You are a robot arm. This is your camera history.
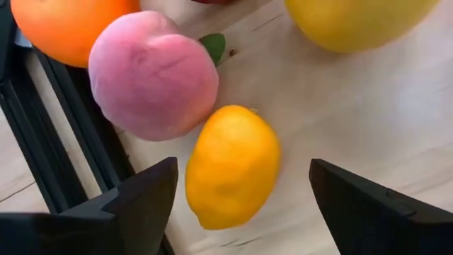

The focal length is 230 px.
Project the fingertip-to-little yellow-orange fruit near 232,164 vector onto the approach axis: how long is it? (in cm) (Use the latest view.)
1.9
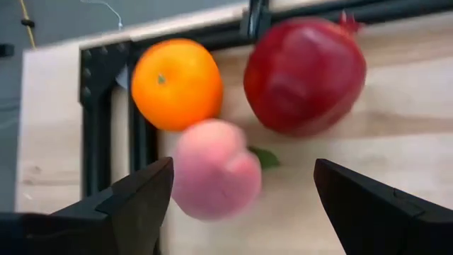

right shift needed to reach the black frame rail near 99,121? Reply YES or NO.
NO
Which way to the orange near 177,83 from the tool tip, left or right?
left
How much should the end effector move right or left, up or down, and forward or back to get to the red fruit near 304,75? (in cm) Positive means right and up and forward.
(3.6, 3.9, 4.4)
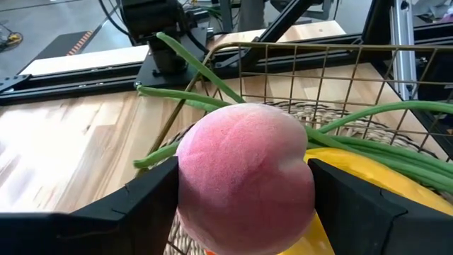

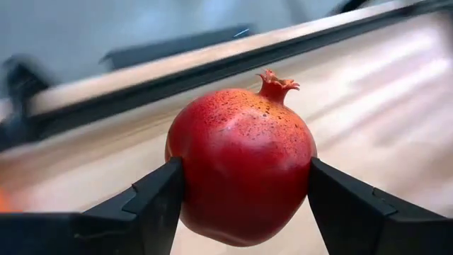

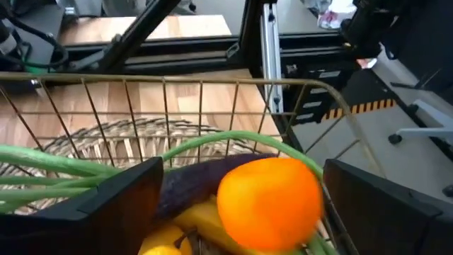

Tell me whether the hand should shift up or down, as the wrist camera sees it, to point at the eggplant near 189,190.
down
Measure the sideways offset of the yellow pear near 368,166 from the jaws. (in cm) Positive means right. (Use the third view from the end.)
11.8
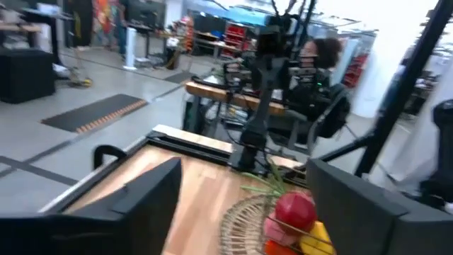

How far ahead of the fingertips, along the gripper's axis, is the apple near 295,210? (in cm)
25.5
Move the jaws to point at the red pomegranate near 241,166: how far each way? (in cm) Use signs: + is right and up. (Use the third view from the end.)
(-0.5, 0.9)
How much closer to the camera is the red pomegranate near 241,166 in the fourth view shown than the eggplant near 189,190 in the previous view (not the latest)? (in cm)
8.5
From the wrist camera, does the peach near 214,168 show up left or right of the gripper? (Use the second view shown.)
left
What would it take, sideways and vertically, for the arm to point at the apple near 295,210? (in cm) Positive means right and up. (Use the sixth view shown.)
(11.5, -23.2)
